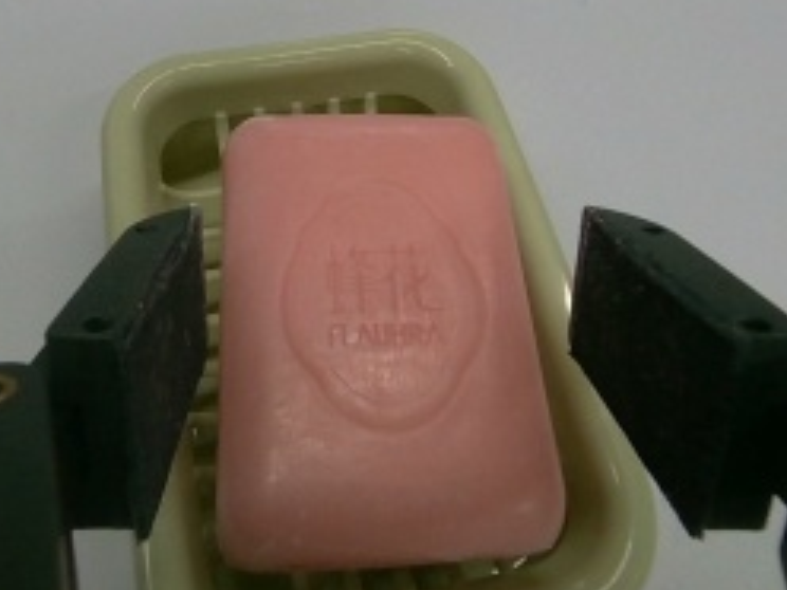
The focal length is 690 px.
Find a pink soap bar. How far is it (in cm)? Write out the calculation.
Position in the image: (382, 347)
Edges: (223, 342), (534, 342)
Apparent size = 534 - 223 = 311 px
True size ~ 4.4 cm
Distance from the camera = focal length * true size / apparent size = 690 * 4.4 / 311 = 9.8 cm
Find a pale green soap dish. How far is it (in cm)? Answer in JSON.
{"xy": [134, 137], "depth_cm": 14.1}
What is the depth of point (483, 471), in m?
0.10
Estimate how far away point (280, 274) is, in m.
0.11
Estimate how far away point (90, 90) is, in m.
0.18
